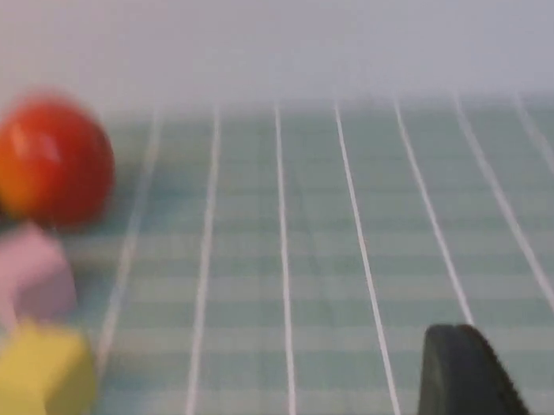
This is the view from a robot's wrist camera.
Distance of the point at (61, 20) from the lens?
approx. 55.0 centimeters
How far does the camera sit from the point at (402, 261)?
approx. 43.2 centimeters
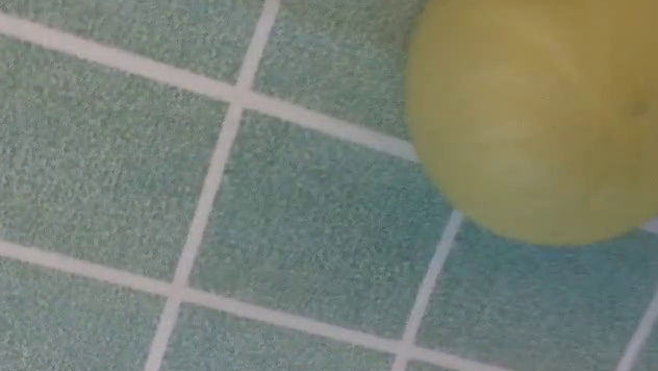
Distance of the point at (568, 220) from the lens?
approx. 16.5 centimeters
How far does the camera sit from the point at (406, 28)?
approx. 17.9 centimeters
